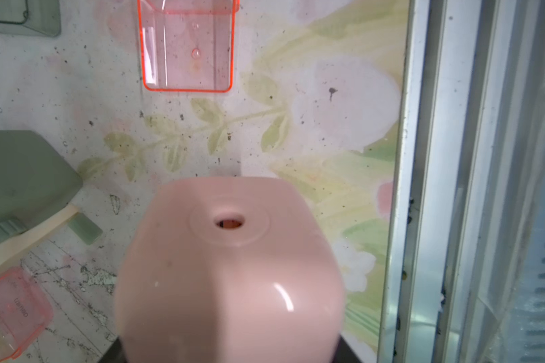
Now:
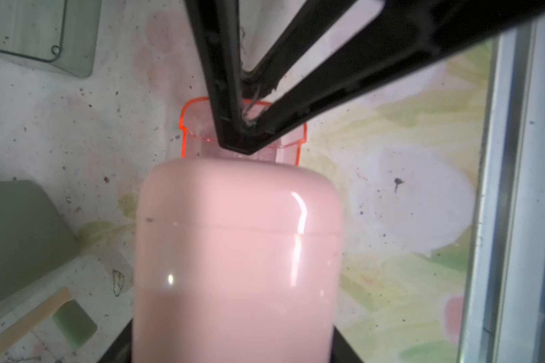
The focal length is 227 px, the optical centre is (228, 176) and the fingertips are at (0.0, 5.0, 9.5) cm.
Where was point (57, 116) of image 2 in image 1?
[41, 74]
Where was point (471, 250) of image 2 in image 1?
[398, 141]
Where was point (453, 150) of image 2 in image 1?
[380, 55]
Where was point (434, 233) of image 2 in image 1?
[365, 132]
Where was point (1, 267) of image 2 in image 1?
[22, 184]
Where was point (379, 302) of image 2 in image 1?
[322, 194]
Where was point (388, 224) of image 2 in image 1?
[326, 129]
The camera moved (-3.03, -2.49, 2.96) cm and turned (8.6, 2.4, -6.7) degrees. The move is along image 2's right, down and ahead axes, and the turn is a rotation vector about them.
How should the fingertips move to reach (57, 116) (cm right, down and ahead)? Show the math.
In image 1: (41, 74)
Lens distortion: small, but non-square pixels can throw off triangulation
Depth by eye: about 13.3 cm
Right of the camera: about -10.0 cm
Down from the camera: about -3.3 cm
Offset = (right, down, depth) - fingertips = (-10.0, -3.3, 13.3) - (0.0, 5.0, 9.5) = (-10.0, -8.3, 3.8) cm
Would the fingertips close on that exact spot? no
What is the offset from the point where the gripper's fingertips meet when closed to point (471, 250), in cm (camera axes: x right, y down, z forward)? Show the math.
In image 1: (398, 141)
Lens distortion: small
Without the rotation = (398, 141) rotated by (-8.6, -2.4, 6.7) degrees = (384, 195)
Parallax in x = 384 - 471 = -87 px
Pixels from centre = 384 - 228 = 156 px
Depth = (focal length * move right - pixels from centre * move ahead) / parallax = (227 * (-3.03) - 156 * 2.96) / (-87) = (-687.81 - 461.76) / (-87) = -1149.57 / (-87) = 13.2 cm
Right of the camera: about 14.2 cm
Down from the camera: about 4.0 cm
Offset = (right, down, depth) - fingertips = (14.2, 4.0, 13.2) - (0.0, 5.0, 9.5) = (14.2, -1.0, 3.7) cm
Would the fingertips close on that exact spot? no
